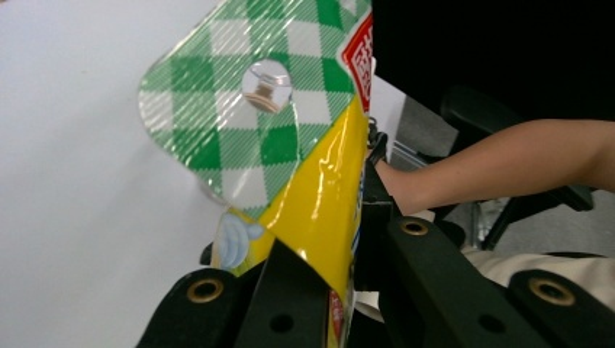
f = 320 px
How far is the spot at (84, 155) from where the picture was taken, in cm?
Maybe 30.4 cm.
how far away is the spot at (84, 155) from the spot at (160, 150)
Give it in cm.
roughly 6.8 cm
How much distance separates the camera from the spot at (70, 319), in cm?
23.9 cm or so.
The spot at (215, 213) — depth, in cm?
Around 32.3 cm.
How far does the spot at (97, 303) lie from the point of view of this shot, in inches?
Maybe 9.8 in.
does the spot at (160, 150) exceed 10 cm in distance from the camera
yes
